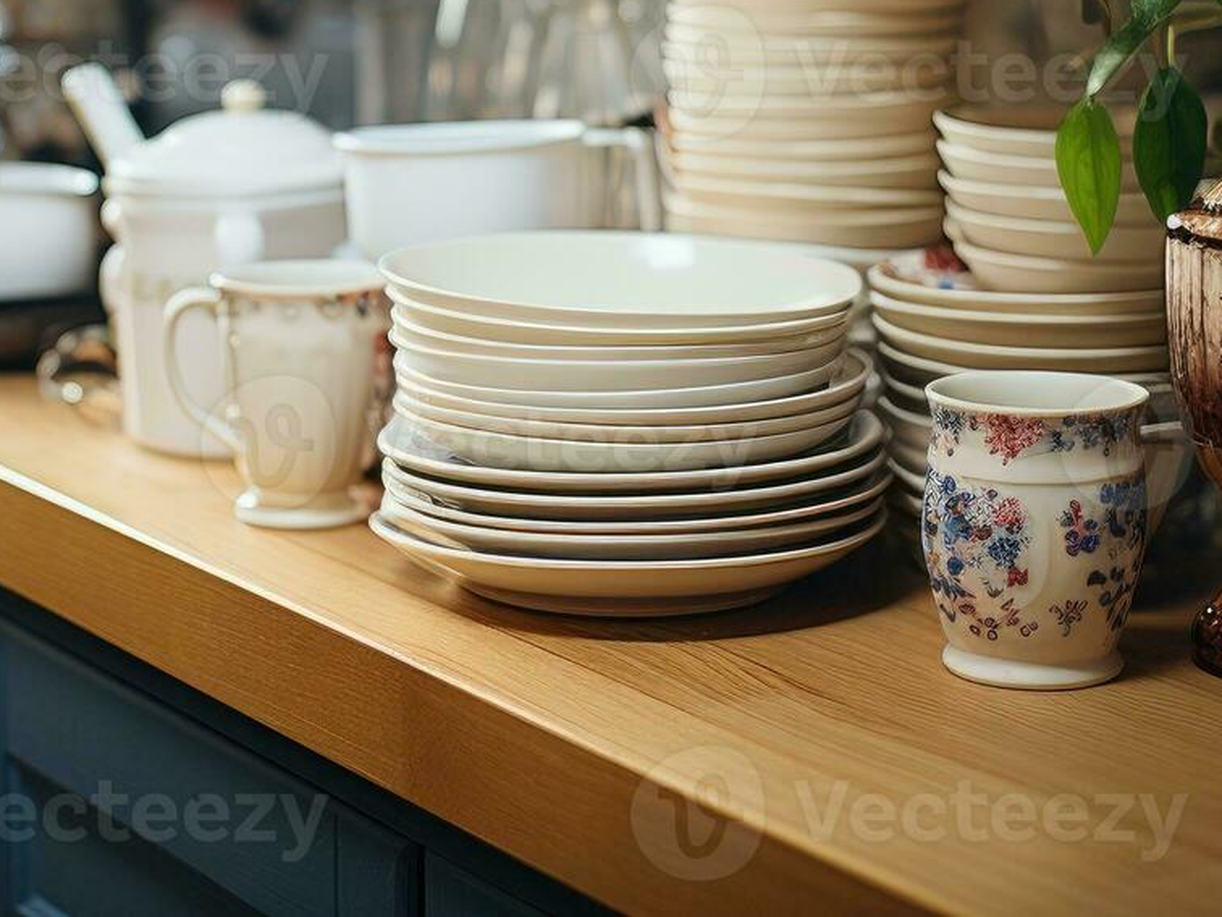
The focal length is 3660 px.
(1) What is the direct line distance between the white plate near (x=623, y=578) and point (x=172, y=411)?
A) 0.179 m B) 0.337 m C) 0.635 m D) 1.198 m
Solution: B)
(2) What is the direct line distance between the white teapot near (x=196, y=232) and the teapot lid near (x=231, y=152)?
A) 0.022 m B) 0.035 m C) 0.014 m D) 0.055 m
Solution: D)
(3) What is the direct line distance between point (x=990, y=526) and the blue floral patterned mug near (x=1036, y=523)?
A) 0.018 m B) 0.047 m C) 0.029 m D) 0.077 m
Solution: A)
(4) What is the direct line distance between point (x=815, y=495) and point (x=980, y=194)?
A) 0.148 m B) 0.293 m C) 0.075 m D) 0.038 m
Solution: A)
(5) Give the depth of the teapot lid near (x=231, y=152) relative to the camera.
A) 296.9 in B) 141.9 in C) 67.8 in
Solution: C)
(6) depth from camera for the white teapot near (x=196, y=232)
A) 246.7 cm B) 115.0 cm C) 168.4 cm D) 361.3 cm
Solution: C)
